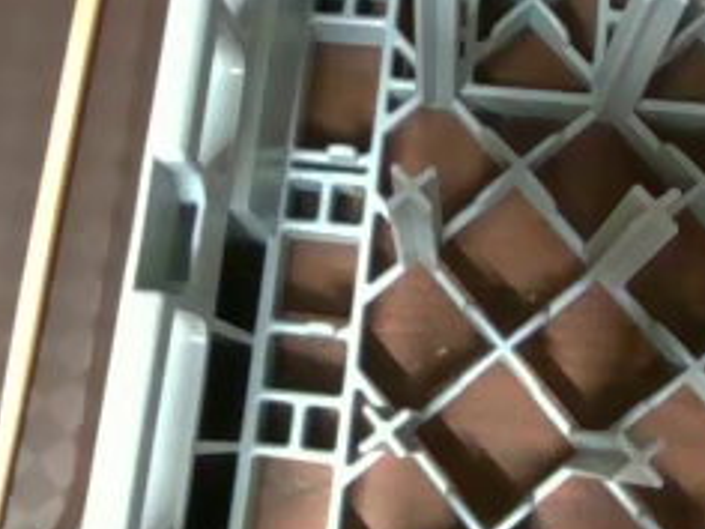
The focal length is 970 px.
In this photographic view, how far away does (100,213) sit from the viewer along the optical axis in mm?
311

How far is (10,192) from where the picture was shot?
0.316 m

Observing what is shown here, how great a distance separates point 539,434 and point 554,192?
0.242 feet

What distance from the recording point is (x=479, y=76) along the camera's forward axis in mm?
306

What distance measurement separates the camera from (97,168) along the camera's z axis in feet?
1.029

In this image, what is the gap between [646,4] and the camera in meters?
0.223

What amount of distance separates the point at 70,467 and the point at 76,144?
0.336 feet

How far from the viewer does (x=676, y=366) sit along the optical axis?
275 mm

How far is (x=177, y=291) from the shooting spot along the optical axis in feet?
0.717

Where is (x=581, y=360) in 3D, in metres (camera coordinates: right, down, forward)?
(0.069, 0.029, 0.292)

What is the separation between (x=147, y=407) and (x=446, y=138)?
141mm

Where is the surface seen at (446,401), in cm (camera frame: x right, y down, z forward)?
(2.8, 4.0, 28.6)

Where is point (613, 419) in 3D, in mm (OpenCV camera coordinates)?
(78, 46, 288)

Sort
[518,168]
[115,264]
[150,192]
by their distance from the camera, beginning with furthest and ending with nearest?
[115,264] > [518,168] > [150,192]

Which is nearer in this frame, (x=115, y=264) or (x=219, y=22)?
(x=219, y=22)

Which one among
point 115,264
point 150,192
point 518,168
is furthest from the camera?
point 115,264

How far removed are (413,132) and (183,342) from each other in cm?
11.6

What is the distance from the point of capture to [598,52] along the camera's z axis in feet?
0.969

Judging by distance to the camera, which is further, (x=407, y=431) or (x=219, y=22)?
(x=407, y=431)

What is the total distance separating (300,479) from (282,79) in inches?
4.68

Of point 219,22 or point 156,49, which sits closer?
point 219,22

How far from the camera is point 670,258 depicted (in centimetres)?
29.2

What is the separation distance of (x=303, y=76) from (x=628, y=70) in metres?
0.102
